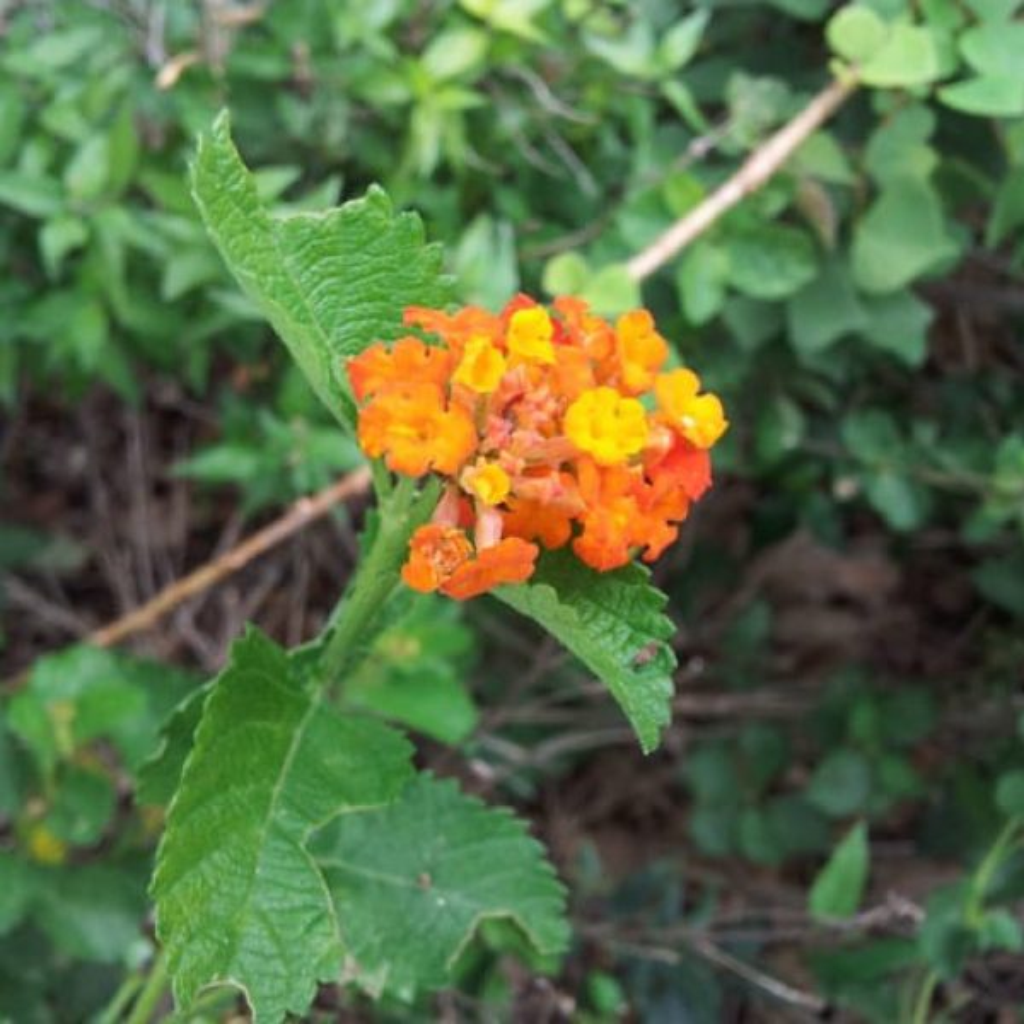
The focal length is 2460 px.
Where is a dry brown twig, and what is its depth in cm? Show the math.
Position in the image: (640, 268)
Edges: (94, 644), (852, 91)
Size in the image = sqrt((852 - 94)^2 + (644 - 91)^2) = 938 px
True size: about 11.1 cm
Depth = focal length * true size / size in the image = 2460 * 11.1 / 938 = 29.1 cm
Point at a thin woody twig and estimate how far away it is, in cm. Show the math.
Position in the image: (232, 560)
Edges: (96, 645), (369, 471)
Size in the image = sqrt((369 - 96)^2 + (645 - 471)^2) = 324 px
True size: about 3.9 cm
Depth = focal length * true size / size in the image = 2460 * 3.9 / 324 = 29.6 cm
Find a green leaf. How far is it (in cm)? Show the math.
Position in the image: (263, 832)
Edges: (253, 1012), (287, 657)
Size in the image = sqrt((287 - 253)^2 + (1012 - 657)^2) = 357 px
True size: about 3.0 cm
Depth = focal length * true size / size in the image = 2460 * 3.0 / 357 = 20.7 cm
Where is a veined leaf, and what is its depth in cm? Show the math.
Position in the image: (316, 265)
Edges: (193, 166), (398, 333)
Size in the image = sqrt((398 - 193)^2 + (333 - 166)^2) = 264 px
True size: about 2.3 cm
Depth = focal length * true size / size in the image = 2460 * 2.3 / 264 = 21.4 cm
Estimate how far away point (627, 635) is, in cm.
20.0
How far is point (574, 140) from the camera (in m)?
0.32
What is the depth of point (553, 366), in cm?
19.7
